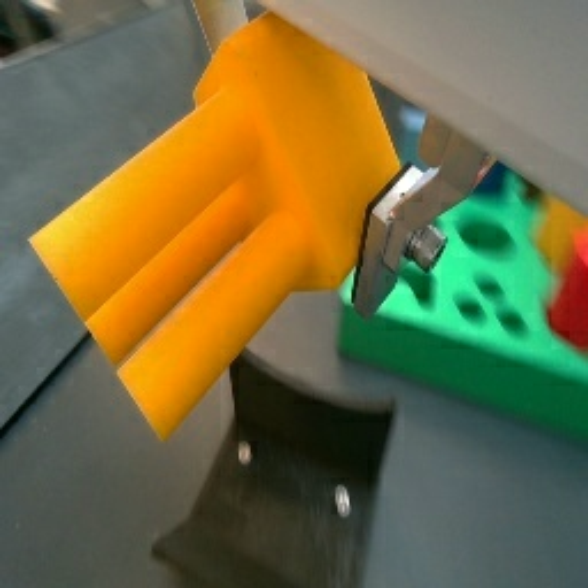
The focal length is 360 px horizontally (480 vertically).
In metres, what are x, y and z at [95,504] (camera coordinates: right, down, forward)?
(-0.139, 0.114, 0.258)

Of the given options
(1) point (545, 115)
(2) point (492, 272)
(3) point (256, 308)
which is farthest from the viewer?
(2) point (492, 272)

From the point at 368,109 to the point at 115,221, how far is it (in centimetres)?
8.9

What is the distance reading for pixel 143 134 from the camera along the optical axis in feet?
1.491

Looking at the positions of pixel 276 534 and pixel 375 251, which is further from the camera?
pixel 276 534

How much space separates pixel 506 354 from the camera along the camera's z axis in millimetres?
271

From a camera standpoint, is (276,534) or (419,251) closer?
(419,251)

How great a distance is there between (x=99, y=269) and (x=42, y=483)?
0.247 meters

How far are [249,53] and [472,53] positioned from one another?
65 mm

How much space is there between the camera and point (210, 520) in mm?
244

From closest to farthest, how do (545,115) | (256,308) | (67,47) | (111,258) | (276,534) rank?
(545,115), (111,258), (256,308), (276,534), (67,47)

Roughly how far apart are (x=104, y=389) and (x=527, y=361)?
347 mm

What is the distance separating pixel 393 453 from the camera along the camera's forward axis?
10.97 inches

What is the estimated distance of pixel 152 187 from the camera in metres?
0.099

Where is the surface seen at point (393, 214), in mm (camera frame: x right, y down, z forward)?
(34, -19, 115)

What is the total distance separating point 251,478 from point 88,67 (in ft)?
1.347

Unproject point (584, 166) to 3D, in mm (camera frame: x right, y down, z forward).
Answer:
(52, -17, 62)

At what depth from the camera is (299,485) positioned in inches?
10.12

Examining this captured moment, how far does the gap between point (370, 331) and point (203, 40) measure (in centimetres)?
48.4

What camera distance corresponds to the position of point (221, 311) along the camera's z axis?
0.111 metres

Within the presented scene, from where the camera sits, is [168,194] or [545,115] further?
[168,194]

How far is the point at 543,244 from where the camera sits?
338mm

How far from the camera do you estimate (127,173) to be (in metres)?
0.100
